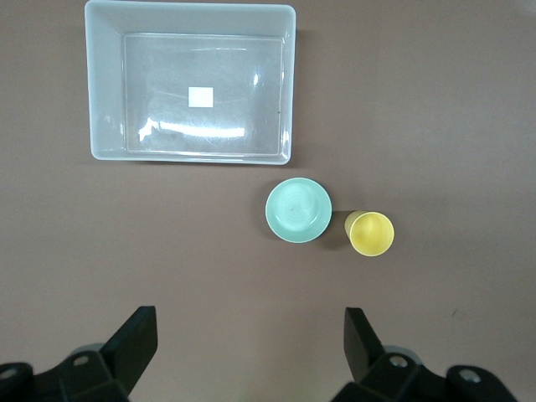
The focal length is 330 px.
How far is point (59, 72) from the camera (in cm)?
59.2
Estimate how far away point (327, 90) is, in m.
0.60
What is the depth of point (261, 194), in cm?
62.6
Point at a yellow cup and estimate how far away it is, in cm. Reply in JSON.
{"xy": [369, 229], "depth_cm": 59.5}
